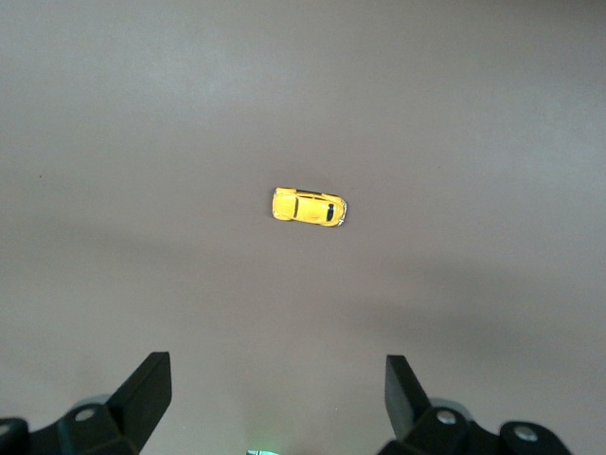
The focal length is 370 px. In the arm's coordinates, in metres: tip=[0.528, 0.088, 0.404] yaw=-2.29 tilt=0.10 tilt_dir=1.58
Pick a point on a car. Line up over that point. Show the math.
Car: at (310, 207)
Spot straight below the gripper: (315, 222)
Error right in the picture ≈ -0.008 m
Error up in the picture ≈ 0.022 m
Picture right, in the arm's axes = (cos(yaw), sin(yaw)) = (cos(-2.29), sin(-2.29)) = (-0.659, -0.752)
Picture up, in the arm's axes = (-sin(yaw), cos(yaw)) = (0.752, -0.659)
Move = error right * picture right + error up * picture up = -0.008 * (-0.659, -0.752) + 0.022 * (0.752, -0.659) = (0.022, -0.008) m
Goal = tip + move = (0.528, 0.088) + (0.022, -0.008) = (0.550, 0.080) m
Distance to move = sqrt(0.022^2 + (-0.008)^2) = 0.023 m
Lined up before moving (within 0.02 m)? 0.023 >= 0.02, so no
